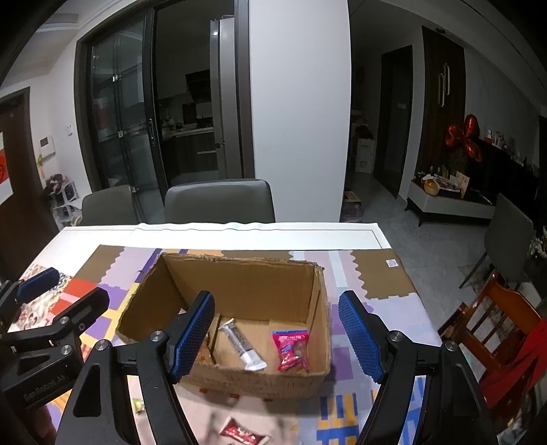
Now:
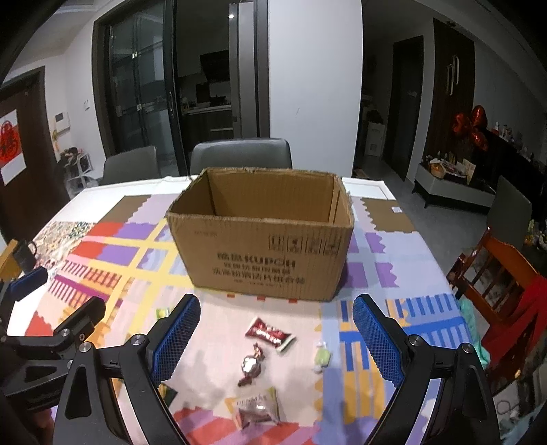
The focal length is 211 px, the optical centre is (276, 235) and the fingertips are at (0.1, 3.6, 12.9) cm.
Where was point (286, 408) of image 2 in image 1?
out of view
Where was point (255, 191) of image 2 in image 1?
[219, 279]
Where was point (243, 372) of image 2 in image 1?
out of view
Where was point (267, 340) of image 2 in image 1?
[241, 442]
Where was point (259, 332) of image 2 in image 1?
[232, 435]
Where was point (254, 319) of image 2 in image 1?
[228, 419]
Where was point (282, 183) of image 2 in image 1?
[250, 273]
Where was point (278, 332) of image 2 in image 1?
[251, 437]
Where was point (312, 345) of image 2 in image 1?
out of view
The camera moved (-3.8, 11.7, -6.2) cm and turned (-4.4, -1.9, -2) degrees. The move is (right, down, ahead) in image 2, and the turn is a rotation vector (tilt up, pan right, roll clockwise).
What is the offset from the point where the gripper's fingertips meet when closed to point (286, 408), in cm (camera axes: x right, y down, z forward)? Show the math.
In image 1: out of view, so can't triangulate
Depth by eye ≈ 19.3 cm
Right of the camera ≈ 1.2 cm
Down from the camera ≈ 21.1 cm
From the fingertips = (right, down, depth) - fingertips = (1.2, 21.1, 19.3) - (0.1, 3.6, 12.9) = (1.1, 17.5, 6.4) cm
Would closing now pinch that exact spot? no
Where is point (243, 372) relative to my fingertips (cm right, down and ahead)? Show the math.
In image 1: out of view, so can't triangulate
Depth by eye ≈ 22.4 cm
Right of the camera ≈ -4.1 cm
Down from the camera ≈ 17.3 cm
From the fingertips = (right, down, depth) - fingertips = (-4.1, 17.3, 22.4) - (0.1, 3.6, 12.9) = (-4.2, 13.7, 9.5) cm
Would closing now pinch that exact spot? no
